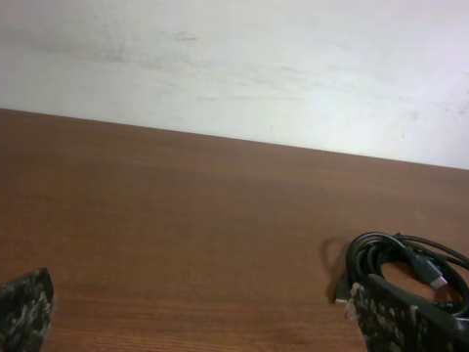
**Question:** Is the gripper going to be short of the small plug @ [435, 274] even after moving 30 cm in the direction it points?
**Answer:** No

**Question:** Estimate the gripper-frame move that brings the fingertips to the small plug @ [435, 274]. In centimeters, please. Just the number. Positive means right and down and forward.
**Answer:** [25, 18, 19]

